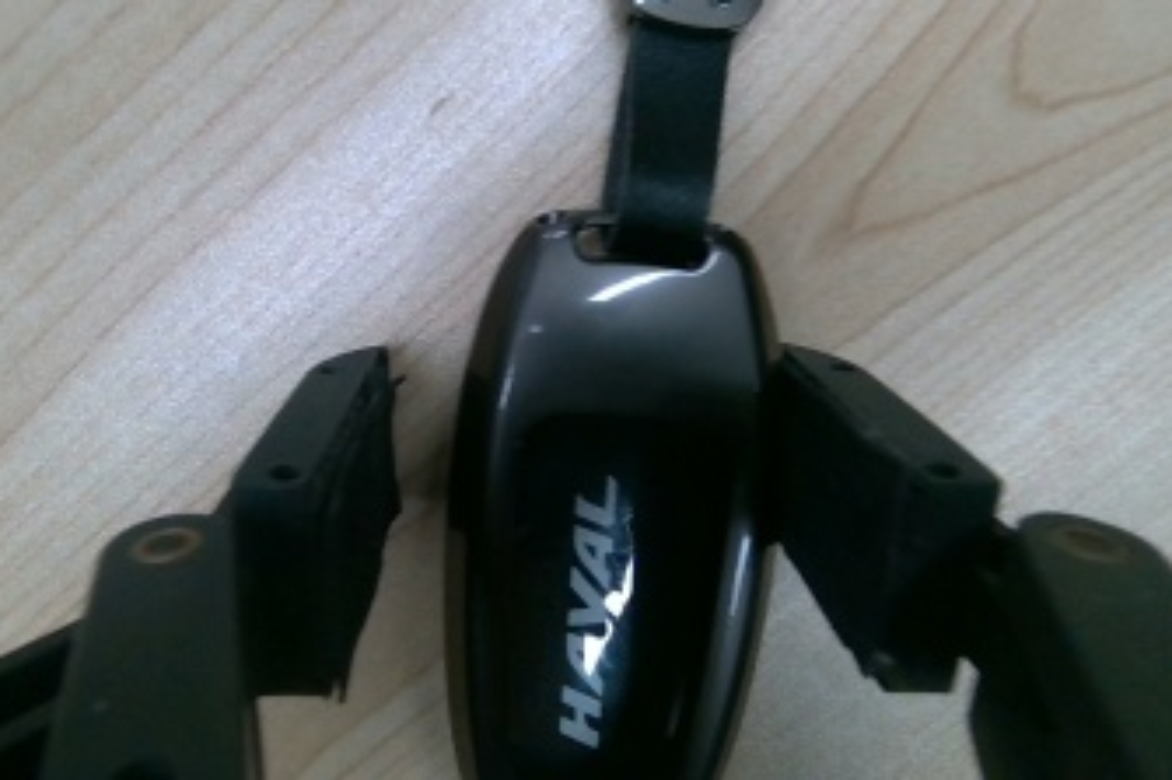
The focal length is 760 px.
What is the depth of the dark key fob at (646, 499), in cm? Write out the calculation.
Physical size: about 3.3 cm
Opposite edges: (452, 492), (756, 504)
Size in pixels = sqrt((756 - 452)^2 + (504 - 492)^2) = 304 px
Depth = focal length * physical size / size in pixels = 760 * 3.3 / 304 = 8.2 cm
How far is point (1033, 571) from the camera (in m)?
0.060
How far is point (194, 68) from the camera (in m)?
0.103
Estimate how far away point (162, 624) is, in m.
0.056
